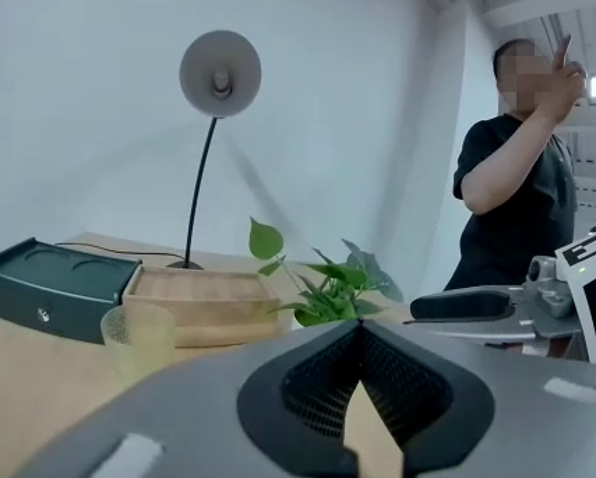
> What's the camera's distance to pixel (348,297)?
A. 18.5 cm
B. 26.8 cm
C. 8.8 cm
D. 12.8 cm
B
> Depth-wise, how much farther is pixel (459,78) than pixel (489,253)?
A. 43.4 cm
B. 25.4 cm
B
> In this picture, how far from the camera is pixel (307,234)?
A. 81.6 cm
B. 167.0 cm
A
